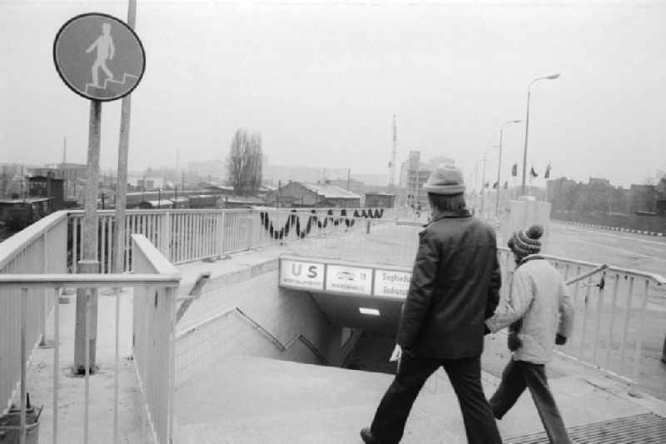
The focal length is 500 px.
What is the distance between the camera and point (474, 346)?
2.82 m

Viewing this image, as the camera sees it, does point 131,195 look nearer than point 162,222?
No

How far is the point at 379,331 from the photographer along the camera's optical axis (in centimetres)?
2016

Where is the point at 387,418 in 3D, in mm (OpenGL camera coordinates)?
(337, -1214, -3064)

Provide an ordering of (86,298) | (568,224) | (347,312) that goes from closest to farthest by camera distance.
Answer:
(86,298) < (347,312) < (568,224)

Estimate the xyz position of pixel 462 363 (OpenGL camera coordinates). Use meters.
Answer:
(0.74, -0.81, -2.85)

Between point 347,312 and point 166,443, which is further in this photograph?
point 347,312

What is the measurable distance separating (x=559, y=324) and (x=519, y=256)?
564 mm

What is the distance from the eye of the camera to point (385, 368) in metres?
21.5

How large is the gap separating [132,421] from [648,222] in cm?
6265

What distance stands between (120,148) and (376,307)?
962 cm

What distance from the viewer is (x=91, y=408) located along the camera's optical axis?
360cm

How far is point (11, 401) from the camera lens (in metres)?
3.00

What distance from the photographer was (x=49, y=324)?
5.36 m

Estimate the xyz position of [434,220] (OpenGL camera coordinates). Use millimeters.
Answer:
(602, 10, -2926)

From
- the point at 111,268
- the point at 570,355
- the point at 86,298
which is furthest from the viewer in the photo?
the point at 111,268

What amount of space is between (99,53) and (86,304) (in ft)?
6.17

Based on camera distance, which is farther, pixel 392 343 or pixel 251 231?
pixel 392 343

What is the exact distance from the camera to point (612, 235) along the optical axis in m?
46.2

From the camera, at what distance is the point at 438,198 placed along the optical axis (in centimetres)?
293

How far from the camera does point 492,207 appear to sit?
237ft

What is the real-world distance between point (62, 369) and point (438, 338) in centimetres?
334

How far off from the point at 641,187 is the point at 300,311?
56343mm
